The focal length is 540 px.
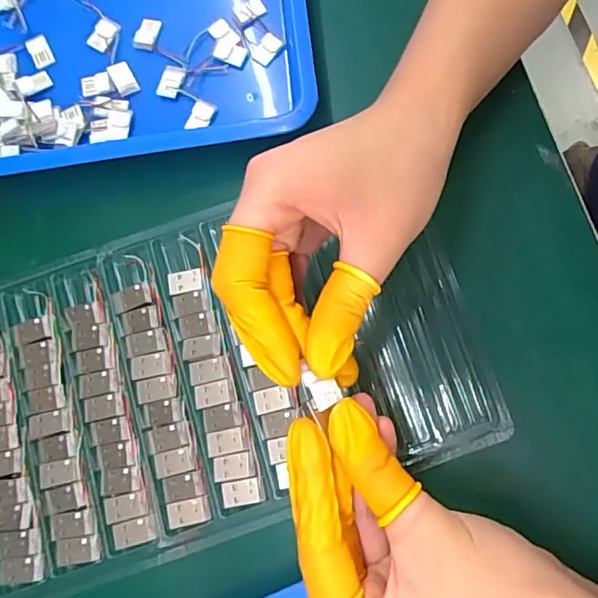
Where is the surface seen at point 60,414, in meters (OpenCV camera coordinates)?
(-0.119, 0.058, 0.297)

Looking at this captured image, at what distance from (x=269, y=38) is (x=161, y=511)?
0.26m

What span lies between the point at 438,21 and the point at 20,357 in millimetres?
272

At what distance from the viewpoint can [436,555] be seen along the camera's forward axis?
7.06 inches

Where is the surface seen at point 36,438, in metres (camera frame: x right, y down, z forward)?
(-0.130, 0.069, 0.297)

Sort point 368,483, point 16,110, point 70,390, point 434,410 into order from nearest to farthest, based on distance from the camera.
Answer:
1. point 368,483
2. point 434,410
3. point 70,390
4. point 16,110

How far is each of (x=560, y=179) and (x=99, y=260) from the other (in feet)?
0.84

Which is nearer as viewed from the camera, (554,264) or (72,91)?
(554,264)

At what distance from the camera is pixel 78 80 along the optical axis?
1.088 feet

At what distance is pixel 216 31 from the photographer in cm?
31.9

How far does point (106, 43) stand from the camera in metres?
0.33

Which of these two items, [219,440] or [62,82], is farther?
[62,82]

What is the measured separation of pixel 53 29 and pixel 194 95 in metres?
0.10

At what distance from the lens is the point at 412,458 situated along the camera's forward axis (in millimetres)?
263

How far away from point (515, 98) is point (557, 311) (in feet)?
0.40

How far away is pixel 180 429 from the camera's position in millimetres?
284

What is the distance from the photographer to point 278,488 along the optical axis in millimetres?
271

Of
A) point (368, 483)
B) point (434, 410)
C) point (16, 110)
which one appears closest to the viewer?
point (368, 483)

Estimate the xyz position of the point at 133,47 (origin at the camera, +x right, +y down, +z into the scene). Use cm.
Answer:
(-9.8, -15.1, 32.7)

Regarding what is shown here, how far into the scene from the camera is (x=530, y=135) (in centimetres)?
27.9

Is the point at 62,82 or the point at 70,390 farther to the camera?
the point at 62,82

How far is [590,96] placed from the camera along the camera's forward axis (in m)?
0.99

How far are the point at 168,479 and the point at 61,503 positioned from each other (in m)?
0.05
